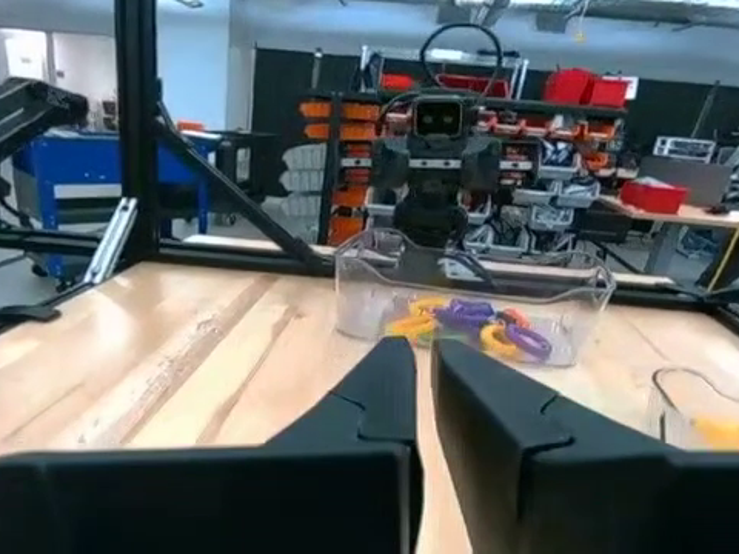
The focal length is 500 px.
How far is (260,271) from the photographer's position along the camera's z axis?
70.7cm

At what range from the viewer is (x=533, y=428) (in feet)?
0.204

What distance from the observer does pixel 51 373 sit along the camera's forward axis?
16.38 inches

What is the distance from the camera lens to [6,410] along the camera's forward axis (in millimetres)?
365

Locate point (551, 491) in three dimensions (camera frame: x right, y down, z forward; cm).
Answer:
(2.0, 2.3, 5.4)

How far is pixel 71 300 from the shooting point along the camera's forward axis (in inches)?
21.75

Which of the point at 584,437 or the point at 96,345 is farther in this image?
the point at 96,345

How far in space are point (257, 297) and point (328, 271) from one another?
0.125 meters

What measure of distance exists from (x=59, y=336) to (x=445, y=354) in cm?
49.6

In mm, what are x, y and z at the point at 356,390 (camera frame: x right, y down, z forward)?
(-2, 17, 74)

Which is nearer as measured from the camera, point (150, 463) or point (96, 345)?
point (150, 463)

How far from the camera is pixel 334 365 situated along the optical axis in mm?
478

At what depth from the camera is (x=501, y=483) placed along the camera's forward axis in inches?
2.51

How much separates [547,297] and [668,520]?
1.664ft

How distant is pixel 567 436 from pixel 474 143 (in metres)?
0.529

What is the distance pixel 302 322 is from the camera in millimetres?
560

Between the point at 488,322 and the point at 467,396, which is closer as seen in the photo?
the point at 467,396
